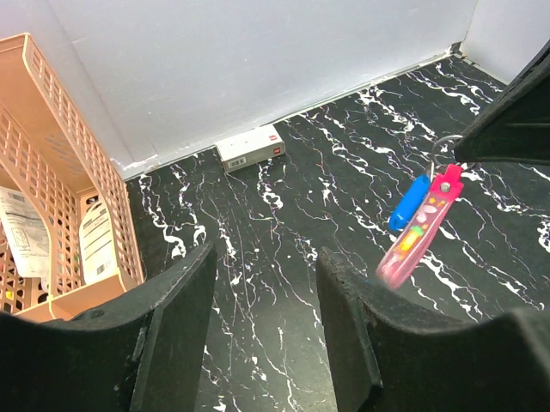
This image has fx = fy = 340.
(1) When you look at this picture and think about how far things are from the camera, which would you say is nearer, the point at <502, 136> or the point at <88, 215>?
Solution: the point at <502, 136>
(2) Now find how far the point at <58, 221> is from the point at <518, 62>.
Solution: 90.2 cm
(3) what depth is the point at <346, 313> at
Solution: 9.0 cm
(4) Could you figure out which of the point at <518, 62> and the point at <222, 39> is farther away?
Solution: the point at <518, 62>
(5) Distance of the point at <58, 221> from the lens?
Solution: 49.0 cm
